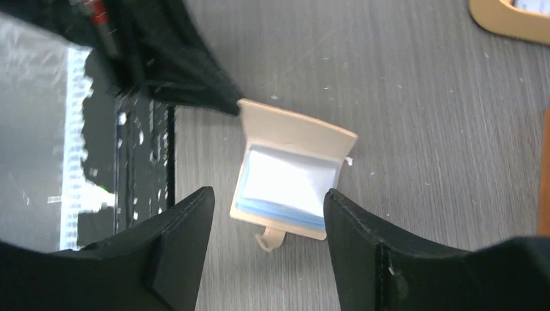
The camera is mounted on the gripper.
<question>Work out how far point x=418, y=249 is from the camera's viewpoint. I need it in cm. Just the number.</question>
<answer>6.9</answer>
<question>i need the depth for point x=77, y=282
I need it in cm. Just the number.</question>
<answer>5.0</answer>
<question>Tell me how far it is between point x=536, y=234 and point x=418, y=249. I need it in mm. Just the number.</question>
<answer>305</answer>
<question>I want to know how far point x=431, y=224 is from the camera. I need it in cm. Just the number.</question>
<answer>28.5</answer>
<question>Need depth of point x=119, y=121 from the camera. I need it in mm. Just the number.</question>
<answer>330</answer>
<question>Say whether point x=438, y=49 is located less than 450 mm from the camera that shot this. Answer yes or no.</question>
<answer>yes</answer>
